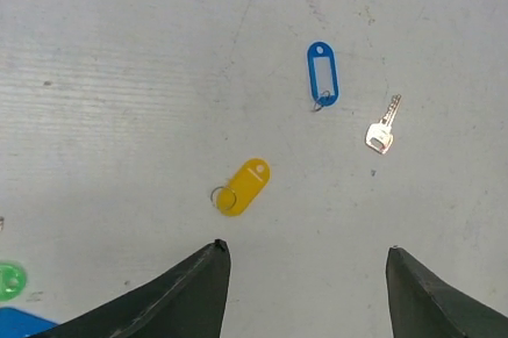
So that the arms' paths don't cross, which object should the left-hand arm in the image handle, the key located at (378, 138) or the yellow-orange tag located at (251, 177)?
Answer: the yellow-orange tag
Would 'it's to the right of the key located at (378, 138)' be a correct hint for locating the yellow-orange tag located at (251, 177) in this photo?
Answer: no
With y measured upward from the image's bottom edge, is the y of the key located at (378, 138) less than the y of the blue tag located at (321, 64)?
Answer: yes
